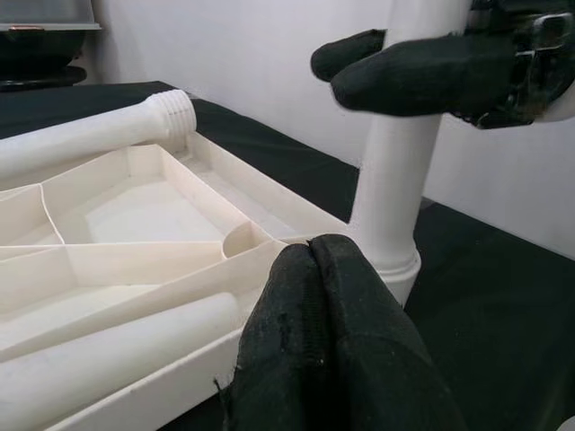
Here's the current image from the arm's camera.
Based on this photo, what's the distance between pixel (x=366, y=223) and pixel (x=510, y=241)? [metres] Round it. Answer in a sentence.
That's roughly 0.23 m.

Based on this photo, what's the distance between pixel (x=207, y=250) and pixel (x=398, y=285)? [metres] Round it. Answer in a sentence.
That's roughly 0.13 m.

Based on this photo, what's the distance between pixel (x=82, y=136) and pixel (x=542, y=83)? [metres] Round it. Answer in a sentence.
That's roughly 0.39 m.

